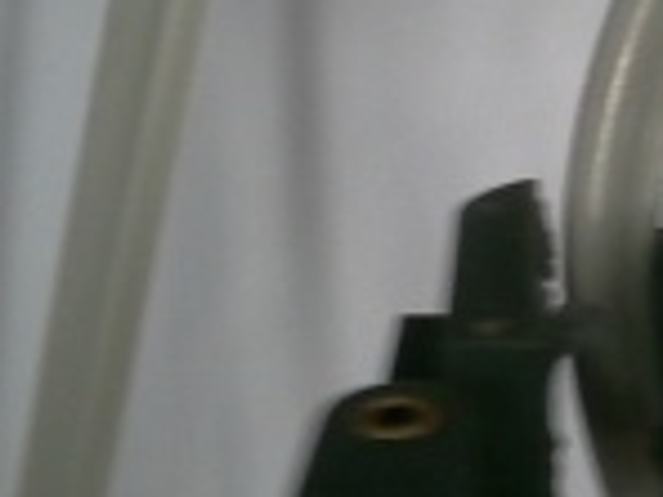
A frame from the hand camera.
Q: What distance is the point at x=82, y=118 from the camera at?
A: 0.260 meters
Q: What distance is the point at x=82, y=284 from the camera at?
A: 0.243 meters
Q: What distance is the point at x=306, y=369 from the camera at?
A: 0.246 meters
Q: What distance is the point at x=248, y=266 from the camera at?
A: 0.253 meters
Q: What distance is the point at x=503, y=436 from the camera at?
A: 0.075 meters
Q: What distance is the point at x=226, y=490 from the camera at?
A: 0.236 meters
